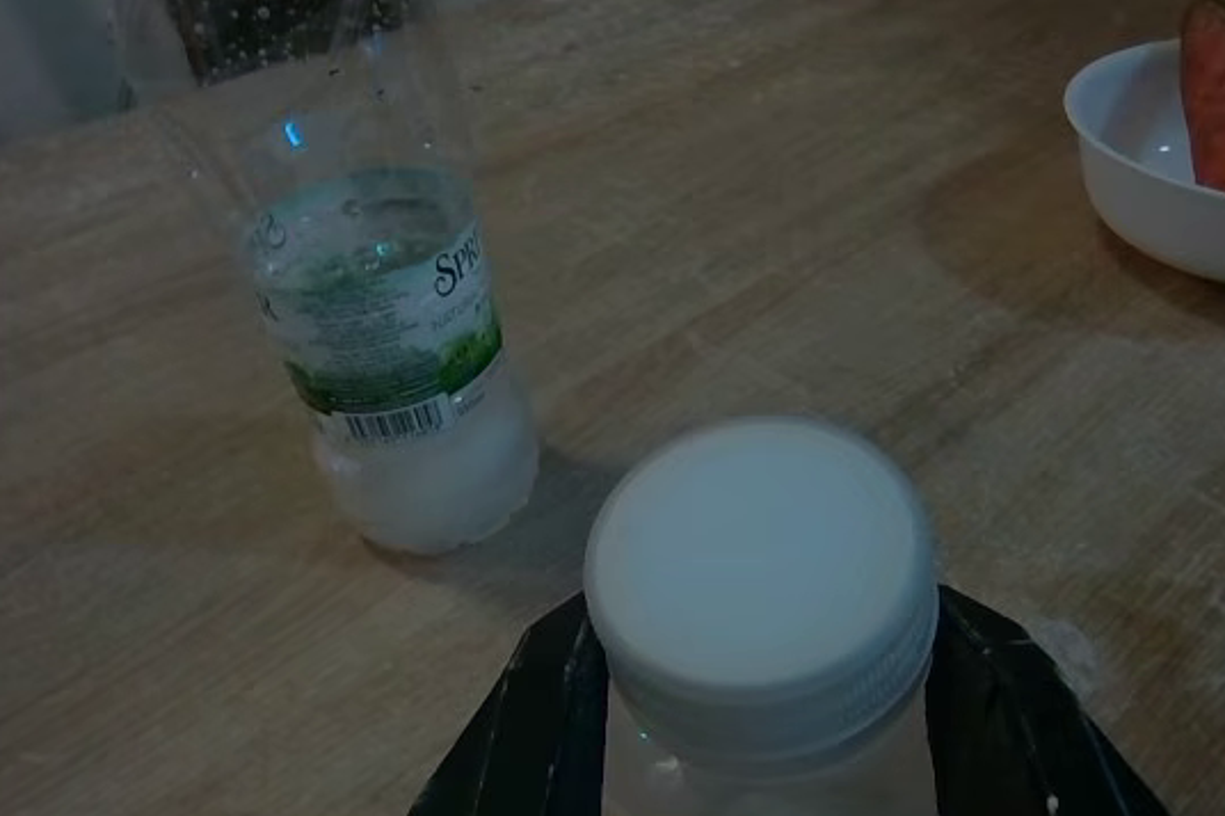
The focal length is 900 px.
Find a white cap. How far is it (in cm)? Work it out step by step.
Position in the image: (762, 565)
Opposite edges: (593, 619), (933, 562)
Size in pixels = √((933 − 593)² + (619 − 562)²) = 345 px
Physical size ≈ 3.5 cm
Depth = focal length × physical size ÷ size in pixels = 900 × 3.5 ÷ 345 = 9.1 cm
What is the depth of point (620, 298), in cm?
37.2
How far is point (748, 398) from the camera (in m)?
0.321
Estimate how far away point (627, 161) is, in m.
0.462
